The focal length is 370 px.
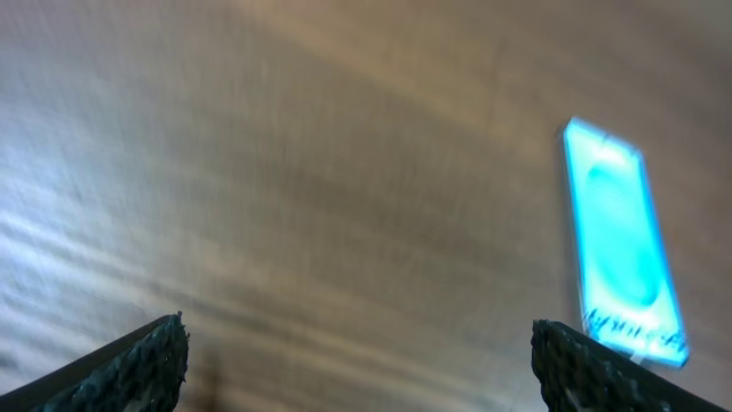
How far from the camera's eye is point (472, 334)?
16.4 centimetres

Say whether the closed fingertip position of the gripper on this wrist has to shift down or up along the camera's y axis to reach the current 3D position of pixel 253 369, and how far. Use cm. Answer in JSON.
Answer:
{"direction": "down", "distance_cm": 2.2}

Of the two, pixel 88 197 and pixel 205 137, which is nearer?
pixel 88 197

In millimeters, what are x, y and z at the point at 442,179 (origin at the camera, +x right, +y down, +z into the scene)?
(39, -15, 194)

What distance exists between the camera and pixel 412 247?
0.170 metres

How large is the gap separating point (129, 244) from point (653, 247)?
0.278 m

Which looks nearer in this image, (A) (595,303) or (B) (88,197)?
(B) (88,197)

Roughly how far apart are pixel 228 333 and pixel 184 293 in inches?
0.80

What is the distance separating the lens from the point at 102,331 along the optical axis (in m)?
0.115

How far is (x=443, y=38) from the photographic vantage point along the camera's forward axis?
0.245 meters

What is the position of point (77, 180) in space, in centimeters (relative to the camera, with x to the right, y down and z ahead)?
(-10.1, -0.9, 12.8)

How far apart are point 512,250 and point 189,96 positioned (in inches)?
6.73

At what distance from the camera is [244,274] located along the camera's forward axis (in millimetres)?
138

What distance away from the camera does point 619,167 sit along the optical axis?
247mm

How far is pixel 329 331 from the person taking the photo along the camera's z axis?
0.141 metres

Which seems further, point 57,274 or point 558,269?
point 558,269

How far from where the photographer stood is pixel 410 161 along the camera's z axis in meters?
0.190

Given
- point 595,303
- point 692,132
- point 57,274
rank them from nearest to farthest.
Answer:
point 57,274 → point 595,303 → point 692,132

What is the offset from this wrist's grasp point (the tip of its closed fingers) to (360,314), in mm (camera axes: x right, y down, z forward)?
(-1, 9, 53)

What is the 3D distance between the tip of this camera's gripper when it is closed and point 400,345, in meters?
0.061

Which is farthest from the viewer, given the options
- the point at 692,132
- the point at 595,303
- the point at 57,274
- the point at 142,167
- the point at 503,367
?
the point at 692,132

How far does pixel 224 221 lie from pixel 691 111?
438 millimetres

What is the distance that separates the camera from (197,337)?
4.88 inches

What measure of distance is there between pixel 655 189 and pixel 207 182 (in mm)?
304

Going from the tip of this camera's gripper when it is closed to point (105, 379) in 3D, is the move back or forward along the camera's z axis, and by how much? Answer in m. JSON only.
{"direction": "back", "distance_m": 0.028}

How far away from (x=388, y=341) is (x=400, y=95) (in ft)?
0.428

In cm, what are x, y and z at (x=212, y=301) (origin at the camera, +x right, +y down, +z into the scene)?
(-5.4, 3.3, 13.0)
